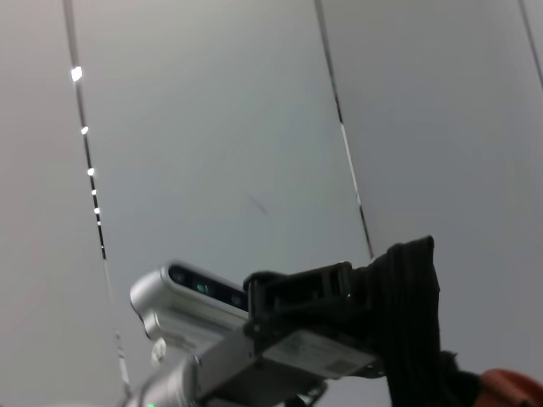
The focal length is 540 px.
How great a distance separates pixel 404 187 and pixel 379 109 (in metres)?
0.123

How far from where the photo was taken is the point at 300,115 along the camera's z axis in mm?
865

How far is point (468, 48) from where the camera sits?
1.970 feet

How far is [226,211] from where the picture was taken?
0.805 m

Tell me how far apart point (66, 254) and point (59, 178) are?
0.351 feet

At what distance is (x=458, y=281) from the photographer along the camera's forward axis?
2.142 ft

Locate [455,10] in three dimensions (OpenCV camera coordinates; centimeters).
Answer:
(21.1, -22.1, 61.9)

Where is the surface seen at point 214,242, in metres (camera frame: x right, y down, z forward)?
(-0.084, 0.057, 0.792)

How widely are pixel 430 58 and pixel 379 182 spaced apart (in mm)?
204

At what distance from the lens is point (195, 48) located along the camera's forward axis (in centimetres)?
84.1

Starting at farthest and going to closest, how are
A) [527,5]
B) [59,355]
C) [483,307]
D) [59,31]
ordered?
[59,31]
[59,355]
[483,307]
[527,5]

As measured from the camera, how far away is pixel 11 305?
0.709m

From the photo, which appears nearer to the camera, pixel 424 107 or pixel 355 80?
pixel 424 107

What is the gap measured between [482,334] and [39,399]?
552 millimetres

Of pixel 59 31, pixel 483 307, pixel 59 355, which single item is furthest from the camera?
pixel 59 31

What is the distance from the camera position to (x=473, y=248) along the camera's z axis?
0.619 metres

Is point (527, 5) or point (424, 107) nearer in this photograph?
point (527, 5)

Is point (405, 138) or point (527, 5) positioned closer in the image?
point (527, 5)

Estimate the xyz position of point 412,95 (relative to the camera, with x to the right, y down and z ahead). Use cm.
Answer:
(18.4, -14.1, 70.2)

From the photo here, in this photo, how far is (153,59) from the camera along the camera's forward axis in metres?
0.822

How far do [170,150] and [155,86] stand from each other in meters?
0.101

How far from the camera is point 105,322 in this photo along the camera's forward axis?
0.734 metres

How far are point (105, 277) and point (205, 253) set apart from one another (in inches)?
5.54
